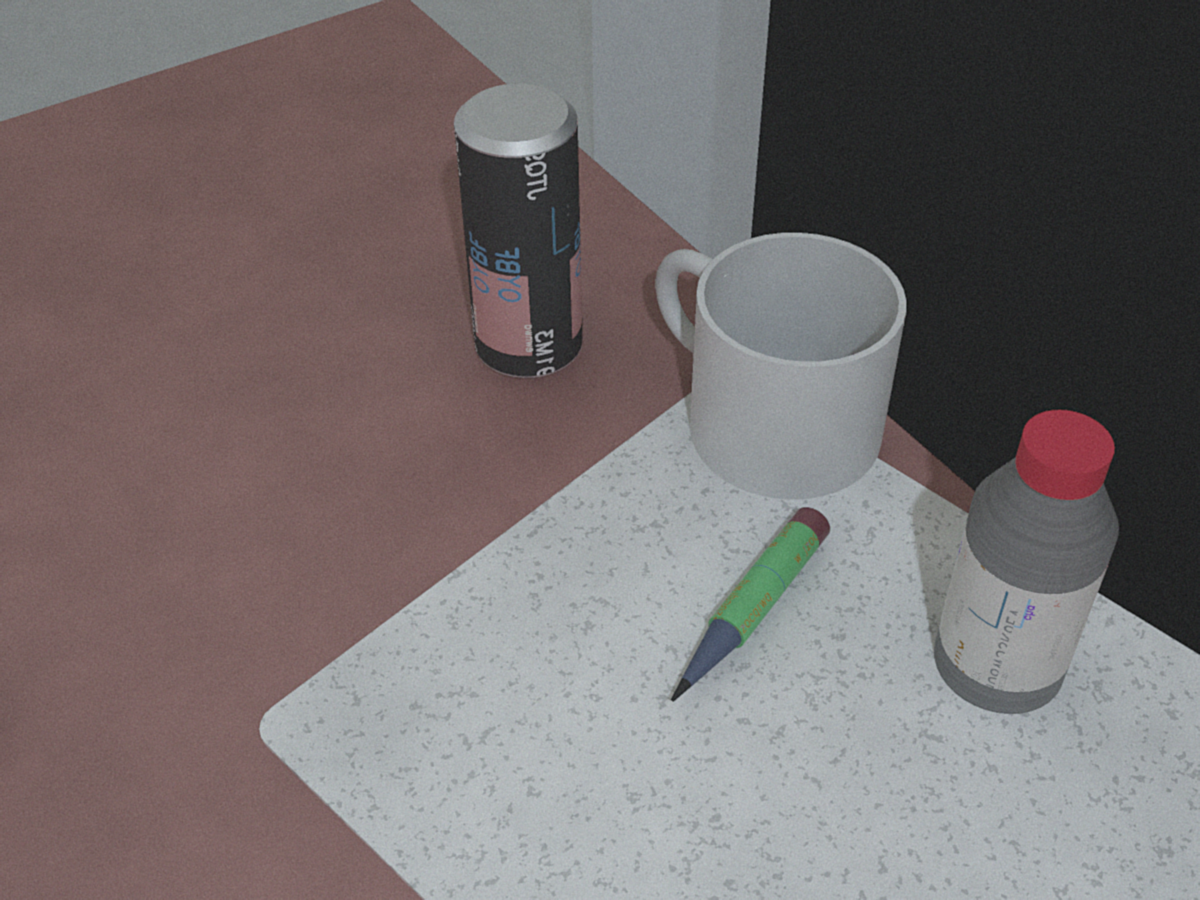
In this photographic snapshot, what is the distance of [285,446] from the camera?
668mm

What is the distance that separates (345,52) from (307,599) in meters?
0.44

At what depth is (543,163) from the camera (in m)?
0.61

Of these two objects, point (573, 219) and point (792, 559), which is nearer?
point (792, 559)

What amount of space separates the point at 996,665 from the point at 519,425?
24.7cm

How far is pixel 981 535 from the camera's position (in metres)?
0.51

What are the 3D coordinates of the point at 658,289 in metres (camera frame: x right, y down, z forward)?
(0.027, -0.075, 0.674)

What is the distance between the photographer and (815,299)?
0.66 m

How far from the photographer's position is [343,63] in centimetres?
90.1

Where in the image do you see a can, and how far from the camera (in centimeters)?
(521,227), 63.0 centimeters

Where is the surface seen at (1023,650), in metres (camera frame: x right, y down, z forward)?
(0.155, 0.073, 0.531)

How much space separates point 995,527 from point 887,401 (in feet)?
0.45

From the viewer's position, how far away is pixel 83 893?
0.51 meters

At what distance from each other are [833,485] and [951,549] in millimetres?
58

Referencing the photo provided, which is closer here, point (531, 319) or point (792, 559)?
point (792, 559)

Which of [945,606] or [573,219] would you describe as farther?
[573,219]

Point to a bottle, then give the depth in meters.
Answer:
(1029, 567), 0.500 meters

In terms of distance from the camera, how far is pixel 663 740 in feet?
1.82

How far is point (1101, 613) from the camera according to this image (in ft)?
1.95
